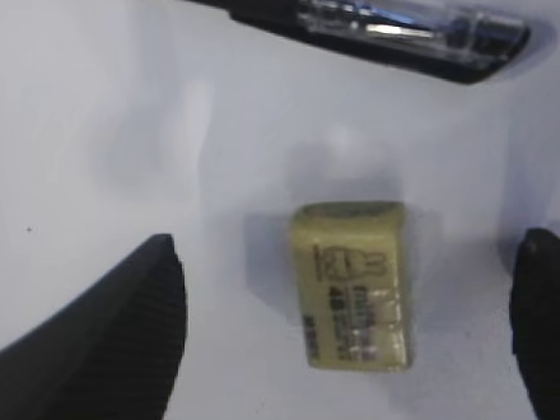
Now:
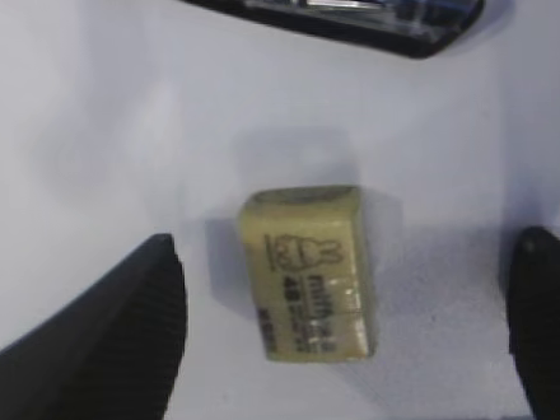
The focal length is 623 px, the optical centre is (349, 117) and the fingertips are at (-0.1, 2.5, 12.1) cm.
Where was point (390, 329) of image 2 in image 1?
[427, 340]
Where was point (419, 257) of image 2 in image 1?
[456, 269]
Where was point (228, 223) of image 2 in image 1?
[275, 234]
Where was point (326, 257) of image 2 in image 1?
[371, 269]
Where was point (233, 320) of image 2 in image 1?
[276, 326]
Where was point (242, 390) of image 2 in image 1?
[280, 396]
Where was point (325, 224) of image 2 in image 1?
[371, 237]
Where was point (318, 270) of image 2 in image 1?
[363, 281]
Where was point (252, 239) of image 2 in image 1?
[301, 250]
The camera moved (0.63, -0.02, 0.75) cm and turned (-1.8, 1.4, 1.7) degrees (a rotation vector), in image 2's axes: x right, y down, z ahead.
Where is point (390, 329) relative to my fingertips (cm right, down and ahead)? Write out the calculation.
Match in image 1: (427, 340)
Lens distortion: small
Corrected for the turn = (427, 340) rotated by (1.8, -1.4, -1.7) degrees = (417, 315)
Disparity in x = 417 - 390 = 27 px
Pixels from centre = 417 - 349 = 68 px
Depth = (focal length * move right - pixels from centre * move ahead) / disparity = (623 * 0.63 - 68 * 0.75) / 27 = (392.49 - 51) / 27 = 341.49 / 27 = 12.6 cm
Right of the camera = (x - centre x) * depth / focal length = (390 - 349) * 12.6 / 623 = 0.8 cm
Down from the camera = (y - centre y) * depth / focal length = (329 - 117) * 12.6 / 623 = 4.3 cm
Offset = (right, down, depth) - fingertips = (0.8, 4.3, 12.6) - (-0.1, 2.5, 12.1) = (0.9, 1.8, 0.5) cm
Between the fingers? maybe
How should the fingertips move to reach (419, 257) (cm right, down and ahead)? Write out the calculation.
Match in image 1: (456, 269)
Lens distortion: small
Corrected for the turn = (456, 269) rotated by (1.8, -1.4, -1.7) degrees = (444, 245)
Disparity in x = 444 - 419 = 25 px
Pixels from centre = 444 - 349 = 95 px
Depth = (focal length * move right - pixels from centre * move ahead) / disparity = (623 * 0.63 - 95 * 0.75) / 25 = (392.49 - 71.25) / 25 = 321.24 / 25 = 12.8 cm
Right of the camera = (x - centre x) * depth / focal length = (419 - 349) * 12.8 / 623 = 1.4 cm
Down from the camera = (y - centre y) * depth / focal length = (257 - 117) * 12.8 / 623 = 2.9 cm
Offset = (right, down, depth) - fingertips = (1.4, 2.9, 12.8) - (-0.1, 2.5, 12.1) = (1.5, 0.4, 0.7) cm
Between the fingers? yes
